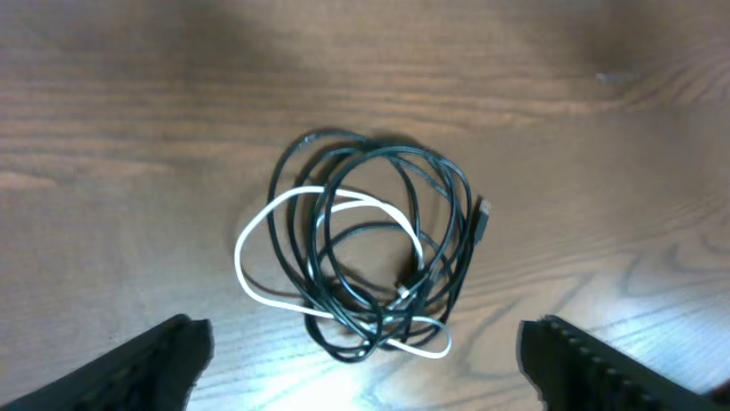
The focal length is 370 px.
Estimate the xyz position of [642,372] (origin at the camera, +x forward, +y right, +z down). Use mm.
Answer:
(65, 49, 30)

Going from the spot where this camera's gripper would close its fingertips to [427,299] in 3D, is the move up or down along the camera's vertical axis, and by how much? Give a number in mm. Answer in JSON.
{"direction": "down", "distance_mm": 52}

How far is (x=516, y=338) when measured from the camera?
1.233 feet

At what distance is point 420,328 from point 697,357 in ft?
1.35

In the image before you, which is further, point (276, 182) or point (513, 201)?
point (513, 201)

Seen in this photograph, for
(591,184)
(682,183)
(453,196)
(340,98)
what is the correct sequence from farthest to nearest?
1. (682,183)
2. (591,184)
3. (453,196)
4. (340,98)

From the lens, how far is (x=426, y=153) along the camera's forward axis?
0.34 meters

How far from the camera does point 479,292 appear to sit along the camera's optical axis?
0.37 meters

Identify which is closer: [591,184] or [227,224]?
[227,224]

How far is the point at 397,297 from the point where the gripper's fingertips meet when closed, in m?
0.25

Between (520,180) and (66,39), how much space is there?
41.1 centimetres

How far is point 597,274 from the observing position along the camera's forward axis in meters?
0.42

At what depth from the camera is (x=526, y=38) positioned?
1.362ft

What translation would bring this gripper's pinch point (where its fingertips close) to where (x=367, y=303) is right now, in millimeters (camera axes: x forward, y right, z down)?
(211, 1, 46)

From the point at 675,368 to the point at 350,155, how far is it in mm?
488

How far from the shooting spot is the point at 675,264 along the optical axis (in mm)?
475

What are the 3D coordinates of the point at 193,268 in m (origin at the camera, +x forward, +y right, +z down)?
(0.279, -0.132, 0.047)

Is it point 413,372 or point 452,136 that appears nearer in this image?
point 413,372

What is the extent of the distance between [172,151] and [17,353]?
0.16 metres

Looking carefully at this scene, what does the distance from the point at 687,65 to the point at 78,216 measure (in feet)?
2.41

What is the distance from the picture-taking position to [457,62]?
37.9 centimetres

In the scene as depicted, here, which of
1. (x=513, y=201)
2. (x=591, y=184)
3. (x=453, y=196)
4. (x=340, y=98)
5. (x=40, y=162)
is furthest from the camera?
(x=591, y=184)

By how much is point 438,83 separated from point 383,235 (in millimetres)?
162

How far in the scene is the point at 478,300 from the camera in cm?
36.5

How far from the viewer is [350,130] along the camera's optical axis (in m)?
0.33

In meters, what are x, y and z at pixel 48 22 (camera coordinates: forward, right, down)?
(0.259, -0.225, -0.129)

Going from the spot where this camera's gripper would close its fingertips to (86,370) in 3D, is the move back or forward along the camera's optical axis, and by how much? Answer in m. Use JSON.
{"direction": "back", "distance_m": 0.031}
